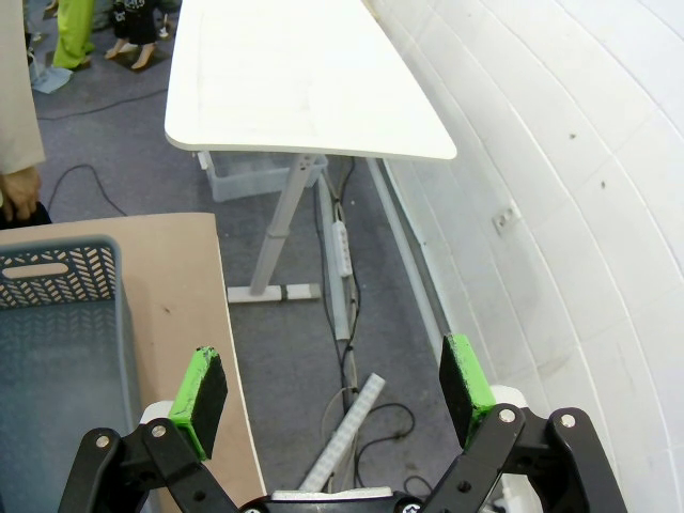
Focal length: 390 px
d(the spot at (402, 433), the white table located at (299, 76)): 1.242 m
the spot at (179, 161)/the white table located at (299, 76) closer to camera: the white table located at (299, 76)
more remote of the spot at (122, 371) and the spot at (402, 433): the spot at (402, 433)
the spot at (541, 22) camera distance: 0.977 m
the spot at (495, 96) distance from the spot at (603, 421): 1.158 m
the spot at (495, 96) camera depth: 1.238 m
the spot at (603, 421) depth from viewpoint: 0.931 m
